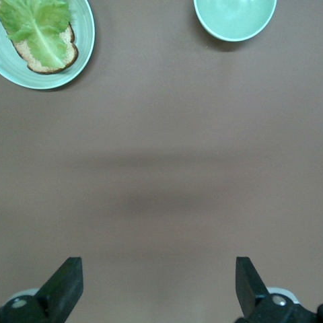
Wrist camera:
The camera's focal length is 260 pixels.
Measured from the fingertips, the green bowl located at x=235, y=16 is 446mm away.
